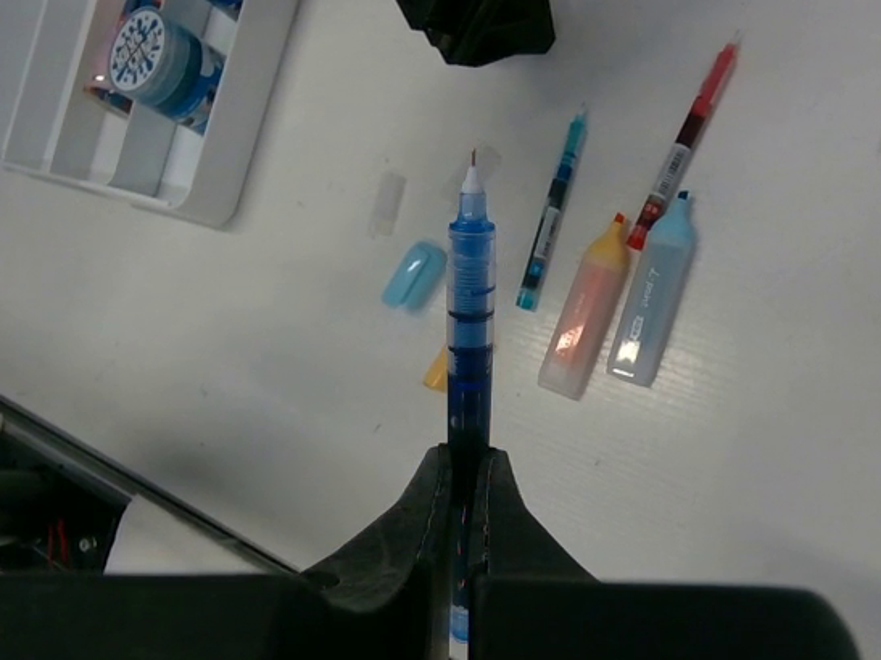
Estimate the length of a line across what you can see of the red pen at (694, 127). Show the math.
True size ≈ 12.1 cm
Edge pixels: (635, 249), (737, 41)
Apparent size = √((737 − 635)² + (249 − 41)²) = 232 px
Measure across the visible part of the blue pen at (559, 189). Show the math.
True size ≈ 12.0 cm
Edge pixels: (525, 309), (582, 109)
Apparent size = √((582 − 525)² + (309 − 109)²) = 208 px
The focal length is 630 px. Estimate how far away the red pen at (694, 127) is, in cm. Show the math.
Depth = focal length × true size ÷ apparent size = 630 × 12.1 ÷ 232 = 32.9 cm
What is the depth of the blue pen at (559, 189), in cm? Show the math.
Depth = focal length × true size ÷ apparent size = 630 × 12.0 ÷ 208 = 36.3 cm
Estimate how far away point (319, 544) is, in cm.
41.6
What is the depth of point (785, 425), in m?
0.302
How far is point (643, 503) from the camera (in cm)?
32.8
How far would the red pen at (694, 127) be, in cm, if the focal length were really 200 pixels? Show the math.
Depth = focal length × true size ÷ apparent size = 200 × 12.1 ÷ 232 = 10.4 cm
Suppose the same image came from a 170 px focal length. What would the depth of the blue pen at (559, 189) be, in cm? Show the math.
Depth = focal length × true size ÷ apparent size = 170 × 12.0 ÷ 208 = 9.8 cm
